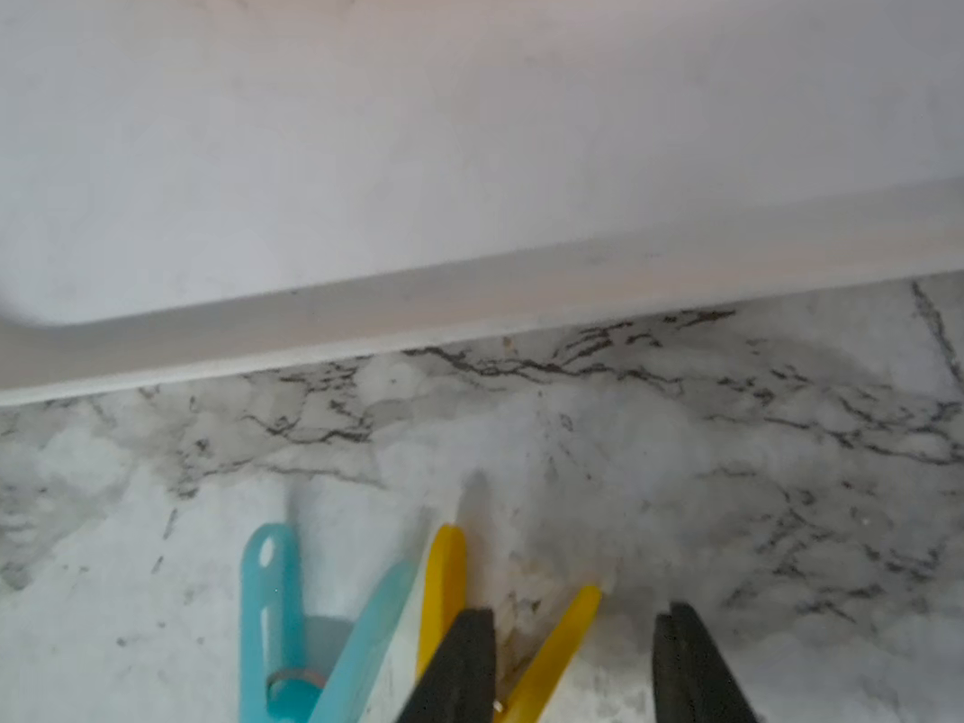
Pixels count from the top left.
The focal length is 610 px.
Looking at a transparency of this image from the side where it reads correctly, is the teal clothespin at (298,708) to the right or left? left
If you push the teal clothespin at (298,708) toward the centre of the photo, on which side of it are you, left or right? left
